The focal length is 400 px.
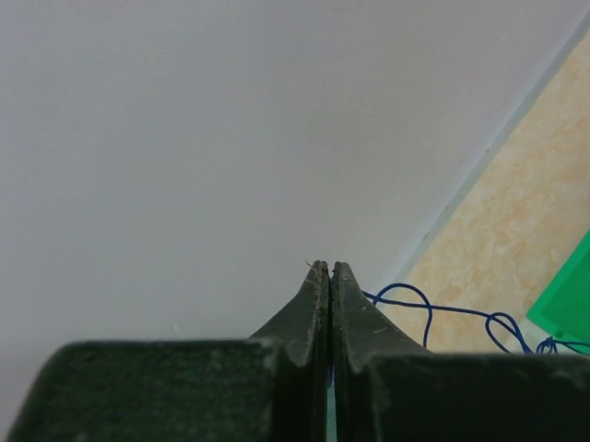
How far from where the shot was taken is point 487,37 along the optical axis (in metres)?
0.521

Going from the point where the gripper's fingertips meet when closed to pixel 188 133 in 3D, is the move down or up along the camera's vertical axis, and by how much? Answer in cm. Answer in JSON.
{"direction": "up", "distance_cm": 11.4}

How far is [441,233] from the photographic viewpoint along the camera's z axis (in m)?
0.584

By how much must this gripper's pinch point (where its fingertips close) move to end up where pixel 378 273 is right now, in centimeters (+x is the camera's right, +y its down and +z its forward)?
(12.1, 6.4, 48.1)

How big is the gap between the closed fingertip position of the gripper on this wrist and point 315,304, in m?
0.050

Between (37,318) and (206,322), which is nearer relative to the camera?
(37,318)

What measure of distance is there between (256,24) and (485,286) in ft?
1.358

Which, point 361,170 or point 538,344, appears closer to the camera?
point 538,344

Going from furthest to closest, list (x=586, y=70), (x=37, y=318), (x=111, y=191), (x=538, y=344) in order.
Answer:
(x=586, y=70)
(x=37, y=318)
(x=111, y=191)
(x=538, y=344)

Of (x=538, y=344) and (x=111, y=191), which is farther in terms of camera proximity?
(x=111, y=191)

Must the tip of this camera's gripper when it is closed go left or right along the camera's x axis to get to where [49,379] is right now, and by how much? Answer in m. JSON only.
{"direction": "left", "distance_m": 0.034}

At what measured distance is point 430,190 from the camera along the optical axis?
1.955 feet

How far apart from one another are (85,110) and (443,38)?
427mm

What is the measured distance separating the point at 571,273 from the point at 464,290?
0.564 ft

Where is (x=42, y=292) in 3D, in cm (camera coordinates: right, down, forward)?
(-27.1, 7.7, 45.5)

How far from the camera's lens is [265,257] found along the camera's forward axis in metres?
0.542

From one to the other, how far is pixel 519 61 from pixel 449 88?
12.9 cm

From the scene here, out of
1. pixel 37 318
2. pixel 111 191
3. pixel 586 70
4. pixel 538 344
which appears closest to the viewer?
pixel 538 344

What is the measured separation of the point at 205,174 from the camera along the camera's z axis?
0.466 meters

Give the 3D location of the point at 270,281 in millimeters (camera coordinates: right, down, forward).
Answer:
(-32, 84, 562)

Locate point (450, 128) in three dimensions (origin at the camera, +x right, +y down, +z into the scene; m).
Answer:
(0.227, -0.135, 0.562)

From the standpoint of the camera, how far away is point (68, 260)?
450mm

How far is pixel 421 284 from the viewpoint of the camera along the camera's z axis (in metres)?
0.571

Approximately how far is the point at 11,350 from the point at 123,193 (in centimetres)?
21.8

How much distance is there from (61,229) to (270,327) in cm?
42.0

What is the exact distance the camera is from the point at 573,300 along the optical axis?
1.226 ft

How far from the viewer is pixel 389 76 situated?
0.496 meters
